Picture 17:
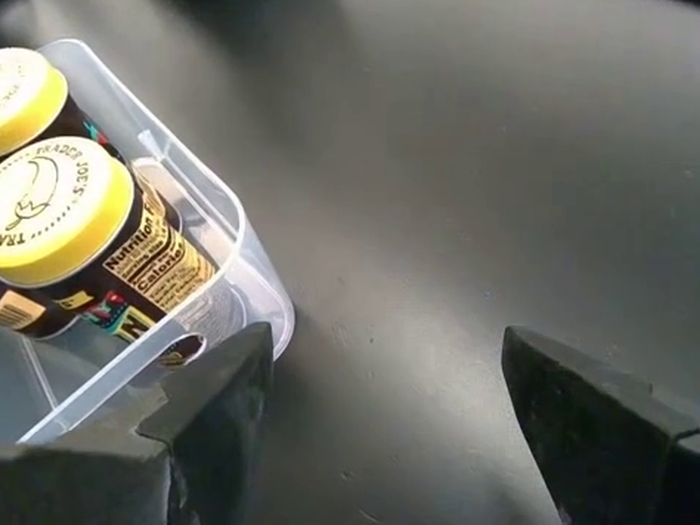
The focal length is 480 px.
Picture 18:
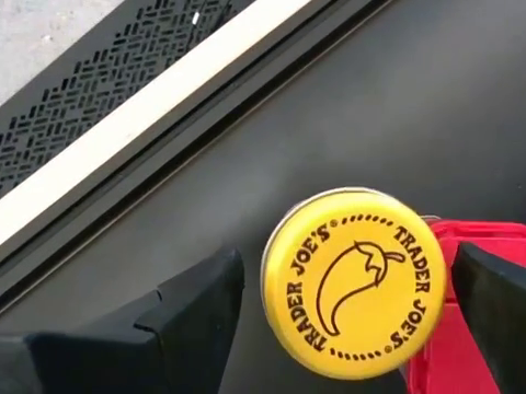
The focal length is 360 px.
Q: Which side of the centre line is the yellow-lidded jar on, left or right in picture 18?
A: right
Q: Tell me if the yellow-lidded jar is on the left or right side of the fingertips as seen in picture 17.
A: left
